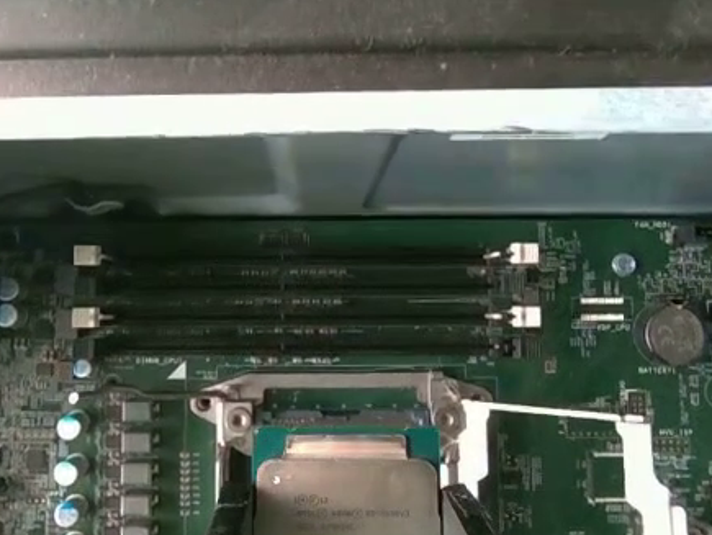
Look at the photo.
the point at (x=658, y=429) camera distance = 23 centimetres
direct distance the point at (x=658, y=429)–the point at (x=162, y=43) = 21 centimetres
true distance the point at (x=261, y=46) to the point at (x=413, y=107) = 2 centimetres
